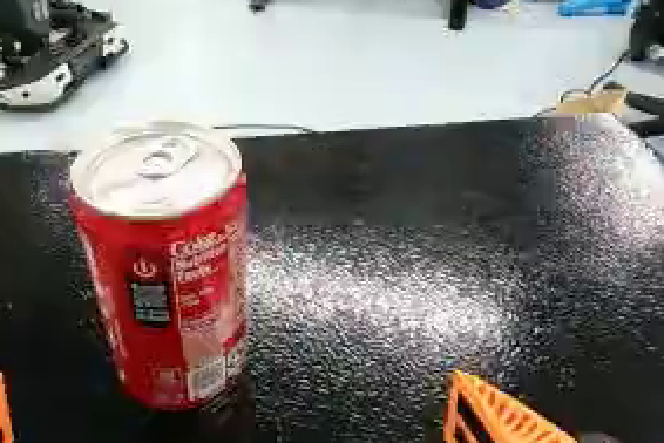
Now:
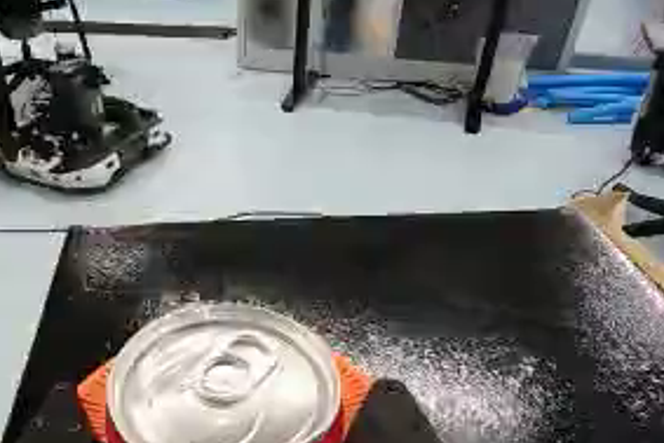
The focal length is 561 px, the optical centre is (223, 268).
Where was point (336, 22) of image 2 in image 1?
out of view
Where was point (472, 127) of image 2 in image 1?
[457, 23]
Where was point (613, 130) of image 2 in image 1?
[606, 22]
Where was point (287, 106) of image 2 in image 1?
[256, 5]
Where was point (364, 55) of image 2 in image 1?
out of view
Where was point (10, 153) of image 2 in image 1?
out of view
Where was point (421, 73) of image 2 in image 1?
out of view
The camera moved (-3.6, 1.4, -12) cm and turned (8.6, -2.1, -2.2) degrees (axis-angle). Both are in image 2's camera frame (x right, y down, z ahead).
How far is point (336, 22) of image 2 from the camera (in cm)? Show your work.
Same point in image 1: out of view, so can't triangulate
Depth by eye ≈ 298.2 cm
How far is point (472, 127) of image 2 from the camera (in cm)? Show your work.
Same point in image 1: (457, 23)
Lens distortion: small
Corrected for the turn = (457, 23) rotated by (-8.6, 2.1, 2.2) degrees = (476, 124)
Disparity in x = 476 - 472 = 4 px, too small to triangulate
Depth by eye ≈ 261.4 cm
